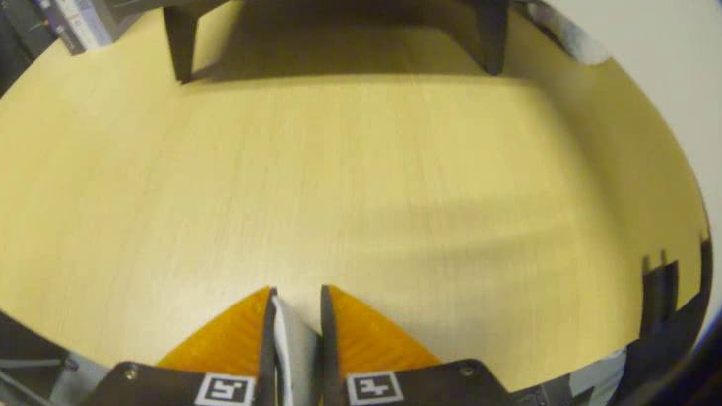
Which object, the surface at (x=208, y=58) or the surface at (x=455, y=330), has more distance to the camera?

surface at (x=208, y=58)

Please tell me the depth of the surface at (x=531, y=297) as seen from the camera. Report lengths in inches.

8.1

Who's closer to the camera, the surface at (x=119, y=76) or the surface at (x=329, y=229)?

surface at (x=329, y=229)

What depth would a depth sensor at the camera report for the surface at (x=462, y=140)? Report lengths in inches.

10.3

